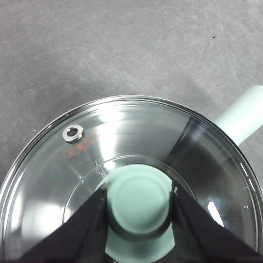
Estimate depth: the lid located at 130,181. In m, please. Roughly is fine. Approximately 0.11 meters
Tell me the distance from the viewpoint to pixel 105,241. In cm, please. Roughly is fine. Approximately 11 centimeters
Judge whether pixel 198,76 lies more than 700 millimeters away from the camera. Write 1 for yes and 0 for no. 0
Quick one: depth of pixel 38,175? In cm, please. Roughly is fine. Approximately 15 centimeters
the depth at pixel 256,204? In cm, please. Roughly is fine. Approximately 15 centimeters
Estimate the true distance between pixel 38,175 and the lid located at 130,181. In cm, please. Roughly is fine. Approximately 7 centimeters
